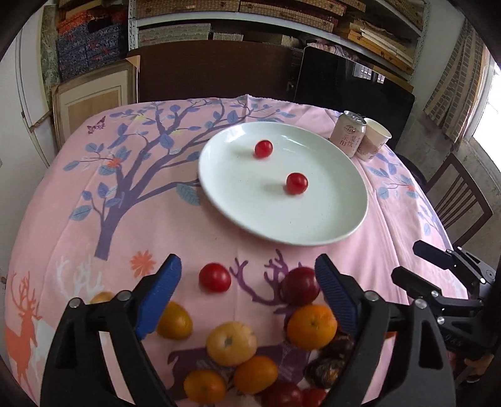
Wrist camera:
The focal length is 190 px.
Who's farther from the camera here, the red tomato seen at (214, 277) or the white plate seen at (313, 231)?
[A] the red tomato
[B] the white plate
[B]
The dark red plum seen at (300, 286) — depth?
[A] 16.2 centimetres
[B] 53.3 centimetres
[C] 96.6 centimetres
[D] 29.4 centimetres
[A]
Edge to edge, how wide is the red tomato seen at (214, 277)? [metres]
0.030 metres
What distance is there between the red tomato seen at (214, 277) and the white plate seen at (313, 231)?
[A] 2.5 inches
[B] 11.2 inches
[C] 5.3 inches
[C]
